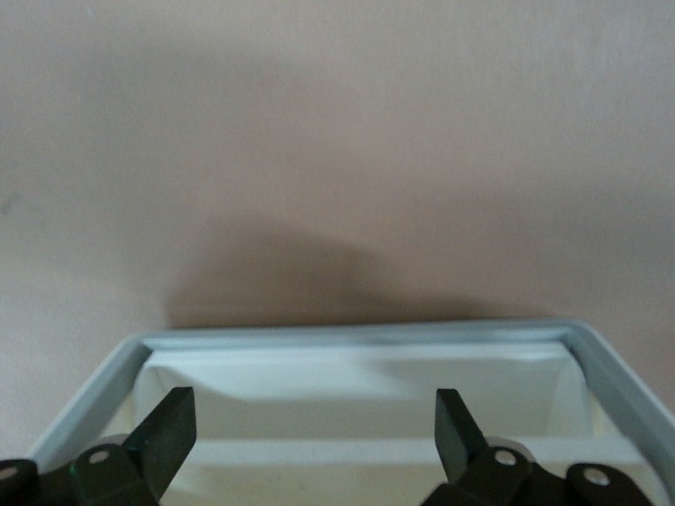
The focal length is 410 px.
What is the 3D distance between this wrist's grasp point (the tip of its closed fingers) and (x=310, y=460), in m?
0.03

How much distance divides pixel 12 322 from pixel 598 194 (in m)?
0.38

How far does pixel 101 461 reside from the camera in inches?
4.10

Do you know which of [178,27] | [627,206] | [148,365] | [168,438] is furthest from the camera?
[148,365]

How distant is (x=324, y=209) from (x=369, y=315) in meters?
0.07

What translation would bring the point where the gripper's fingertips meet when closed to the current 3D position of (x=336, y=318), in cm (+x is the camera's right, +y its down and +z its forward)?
(0.8, -2.4, 9.4)

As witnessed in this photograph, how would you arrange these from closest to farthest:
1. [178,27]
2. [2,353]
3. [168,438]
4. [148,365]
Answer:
[168,438] < [178,27] < [148,365] < [2,353]

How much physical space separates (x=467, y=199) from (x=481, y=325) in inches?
3.07

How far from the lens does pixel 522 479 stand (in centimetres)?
9.7

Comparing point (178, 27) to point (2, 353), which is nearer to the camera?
point (178, 27)

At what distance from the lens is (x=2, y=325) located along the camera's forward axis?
0.924 feet

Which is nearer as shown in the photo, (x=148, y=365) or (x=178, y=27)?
(x=178, y=27)

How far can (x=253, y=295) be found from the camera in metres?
0.26

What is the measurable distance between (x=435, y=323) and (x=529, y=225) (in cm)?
7.9

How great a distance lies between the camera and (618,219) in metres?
0.22

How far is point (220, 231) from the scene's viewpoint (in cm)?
23.7

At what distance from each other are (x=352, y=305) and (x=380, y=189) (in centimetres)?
7.5

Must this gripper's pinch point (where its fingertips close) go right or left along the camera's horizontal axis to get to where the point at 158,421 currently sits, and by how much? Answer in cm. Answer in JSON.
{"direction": "left", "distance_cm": 4.6}

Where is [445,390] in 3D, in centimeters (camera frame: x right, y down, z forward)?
(3.7, 4.7, 14.5)

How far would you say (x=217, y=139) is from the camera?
213mm

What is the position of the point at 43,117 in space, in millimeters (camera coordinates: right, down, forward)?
(-158, -74, 215)

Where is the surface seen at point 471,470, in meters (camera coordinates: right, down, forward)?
(0.032, 0.052, 0.100)

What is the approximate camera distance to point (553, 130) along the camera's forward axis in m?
0.20

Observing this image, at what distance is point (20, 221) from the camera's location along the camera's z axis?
24.4 cm

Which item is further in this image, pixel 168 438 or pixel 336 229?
pixel 336 229

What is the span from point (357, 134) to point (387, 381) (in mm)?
144

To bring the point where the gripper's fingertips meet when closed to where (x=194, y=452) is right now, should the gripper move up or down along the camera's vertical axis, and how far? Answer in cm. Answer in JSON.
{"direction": "down", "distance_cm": 2.6}
